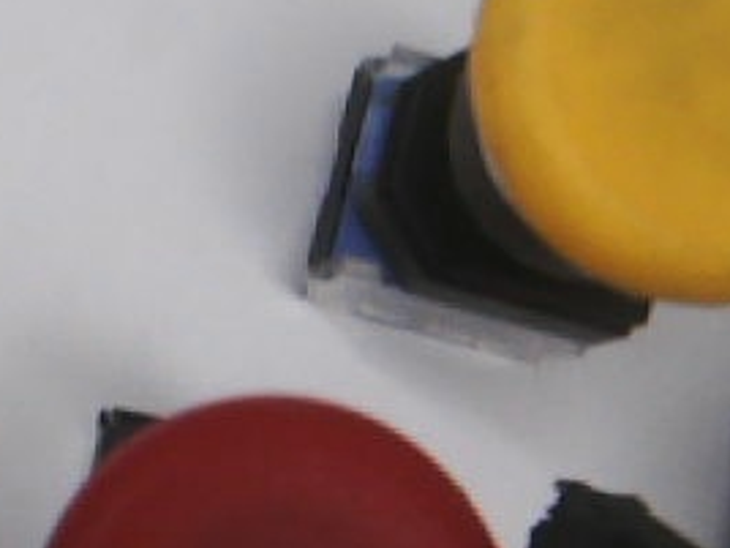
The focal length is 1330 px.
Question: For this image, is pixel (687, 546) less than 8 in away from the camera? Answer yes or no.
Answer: yes

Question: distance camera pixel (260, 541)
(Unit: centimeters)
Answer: roughly 10.2 cm

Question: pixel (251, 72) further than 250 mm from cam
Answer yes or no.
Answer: no

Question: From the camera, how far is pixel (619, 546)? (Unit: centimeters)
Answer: roughly 10.8 cm

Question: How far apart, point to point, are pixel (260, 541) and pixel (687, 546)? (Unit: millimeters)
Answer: roughly 32 mm

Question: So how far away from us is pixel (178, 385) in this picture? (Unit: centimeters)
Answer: roughly 17.7 cm

